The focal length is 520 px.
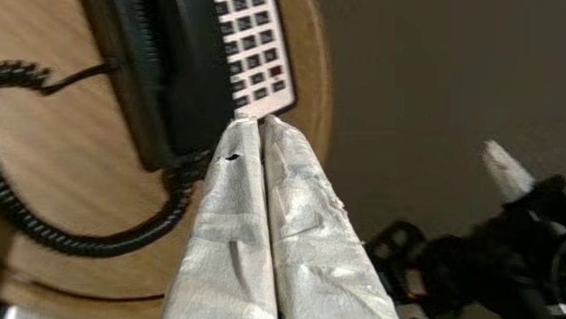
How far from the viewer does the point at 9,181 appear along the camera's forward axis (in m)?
0.29

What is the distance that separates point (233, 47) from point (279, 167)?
0.838ft

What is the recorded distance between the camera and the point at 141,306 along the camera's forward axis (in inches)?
13.86

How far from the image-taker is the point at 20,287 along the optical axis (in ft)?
0.97

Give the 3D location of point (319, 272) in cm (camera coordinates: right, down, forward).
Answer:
(0.6, 1.9, 8.8)

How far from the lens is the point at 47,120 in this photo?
313 mm

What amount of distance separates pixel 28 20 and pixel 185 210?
0.556ft

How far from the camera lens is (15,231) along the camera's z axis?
297 mm

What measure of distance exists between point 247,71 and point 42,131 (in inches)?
5.72

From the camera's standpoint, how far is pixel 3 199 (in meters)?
0.29

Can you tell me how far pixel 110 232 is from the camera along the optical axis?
1.101 ft

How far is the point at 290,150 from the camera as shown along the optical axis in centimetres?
11.8

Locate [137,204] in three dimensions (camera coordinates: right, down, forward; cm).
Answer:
(-10.1, 3.1, 35.0)

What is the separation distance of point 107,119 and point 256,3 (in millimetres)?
132

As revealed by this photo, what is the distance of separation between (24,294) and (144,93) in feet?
0.48

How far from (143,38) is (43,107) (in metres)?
0.08

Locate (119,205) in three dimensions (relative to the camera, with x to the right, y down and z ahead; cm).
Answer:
(-11.1, 3.1, 34.1)

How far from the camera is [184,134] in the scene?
0.33 meters
